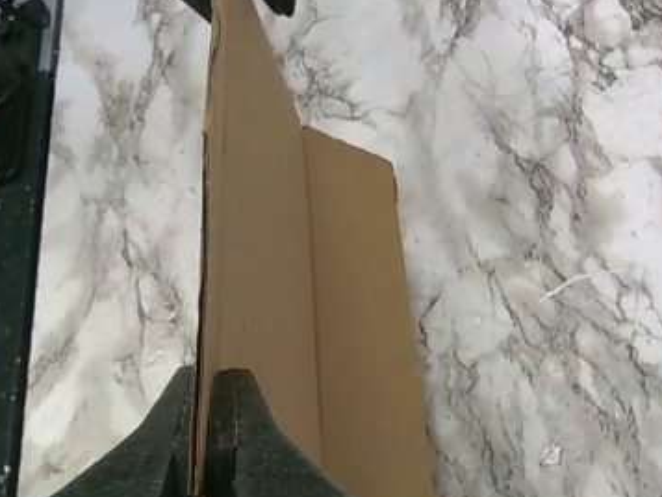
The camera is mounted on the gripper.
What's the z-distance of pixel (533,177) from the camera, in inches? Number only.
15.0

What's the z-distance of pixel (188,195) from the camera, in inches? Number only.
17.8

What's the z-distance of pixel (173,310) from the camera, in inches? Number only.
16.1

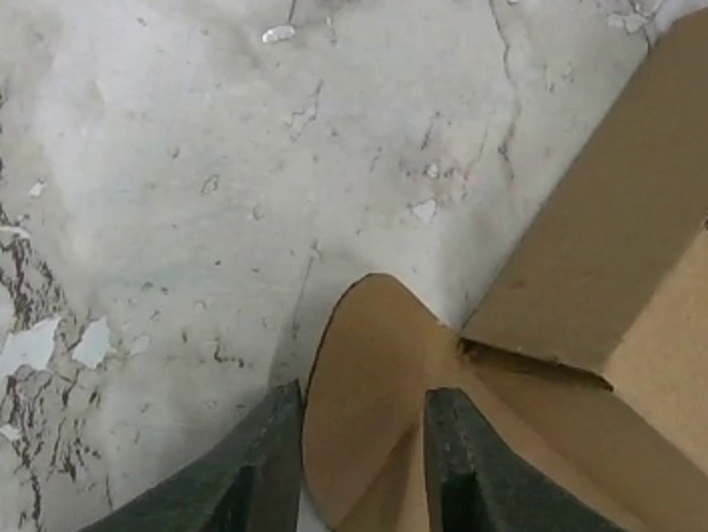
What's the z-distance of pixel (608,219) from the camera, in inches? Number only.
5.7

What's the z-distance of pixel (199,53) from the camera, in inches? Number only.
5.9

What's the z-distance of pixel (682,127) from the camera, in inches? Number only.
5.7

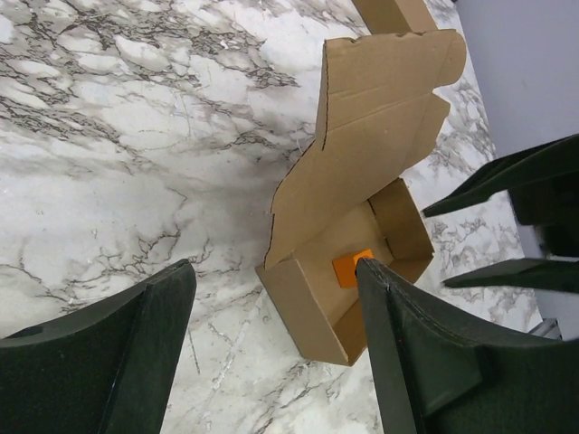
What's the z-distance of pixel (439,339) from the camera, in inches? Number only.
2.7

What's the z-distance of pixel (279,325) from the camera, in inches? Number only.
11.7

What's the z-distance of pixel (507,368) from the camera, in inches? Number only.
1.9

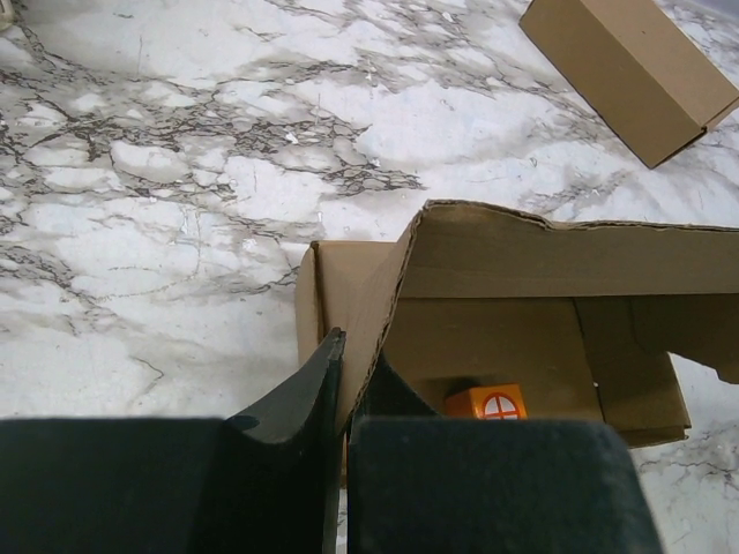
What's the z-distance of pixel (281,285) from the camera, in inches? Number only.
9.5

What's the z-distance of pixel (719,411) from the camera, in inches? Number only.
12.1

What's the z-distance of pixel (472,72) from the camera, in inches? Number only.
14.4

